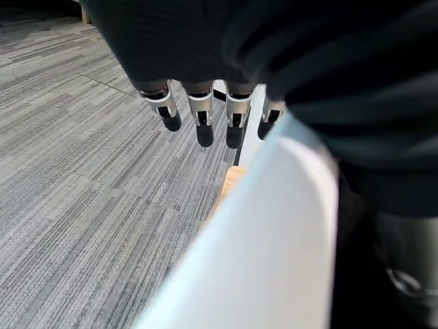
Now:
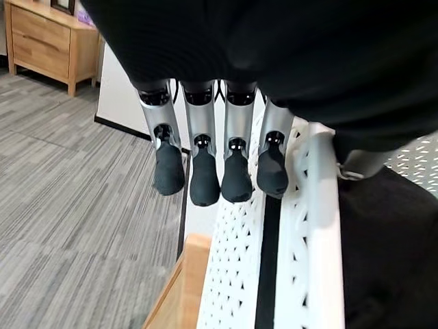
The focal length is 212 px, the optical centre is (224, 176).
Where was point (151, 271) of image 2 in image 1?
[193, 224]
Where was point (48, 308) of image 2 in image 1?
[90, 240]
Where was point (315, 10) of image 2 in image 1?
on the gripper
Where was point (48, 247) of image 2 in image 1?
[97, 183]
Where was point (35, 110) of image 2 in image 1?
[102, 56]
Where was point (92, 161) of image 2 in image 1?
[148, 108]
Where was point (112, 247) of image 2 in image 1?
[157, 193]
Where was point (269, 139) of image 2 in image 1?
moved
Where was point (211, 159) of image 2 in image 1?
moved
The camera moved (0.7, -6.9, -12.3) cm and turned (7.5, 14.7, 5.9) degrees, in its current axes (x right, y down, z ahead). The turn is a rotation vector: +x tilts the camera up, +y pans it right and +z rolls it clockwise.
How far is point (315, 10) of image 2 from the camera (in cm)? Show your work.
Match in image 1: it moves with the camera, so can't triangulate
Depth by eye ≈ 4.5 cm
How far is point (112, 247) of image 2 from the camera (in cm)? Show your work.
Match in image 1: (157, 193)
Lens distortion: small
Without the rotation = (157, 193) rotated by (-7.5, -14.7, -5.9) degrees = (92, 237)
Parallax in x = 92 − 112 = -20 px
Pixels from centre = 92 − 224 = -132 px
Depth = (focal length × move right − pixels from centre × move ahead) / parallax = (212 × 0.7 − (-132) × (-12.3)) / (-20) = (148.4 − 1623.6) / (-20) = -1475.2 / (-20) = 73.8 cm
